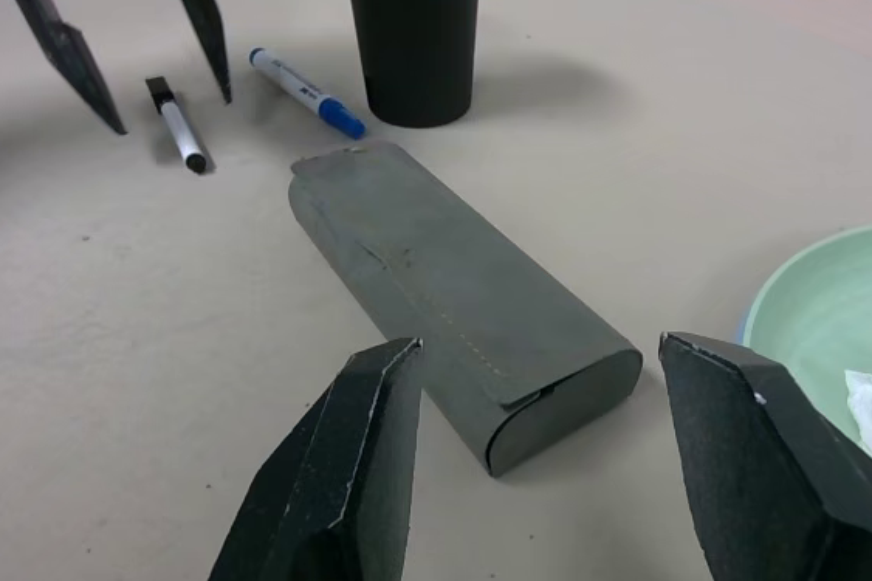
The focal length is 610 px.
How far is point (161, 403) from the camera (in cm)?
18.7
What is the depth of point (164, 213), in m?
0.26
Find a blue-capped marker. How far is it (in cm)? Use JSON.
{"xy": [295, 84], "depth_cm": 33.2}
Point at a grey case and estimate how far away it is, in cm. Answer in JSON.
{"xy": [525, 366], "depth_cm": 16.4}
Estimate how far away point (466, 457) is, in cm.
17.5
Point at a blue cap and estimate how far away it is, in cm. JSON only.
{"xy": [332, 110], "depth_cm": 31.1}
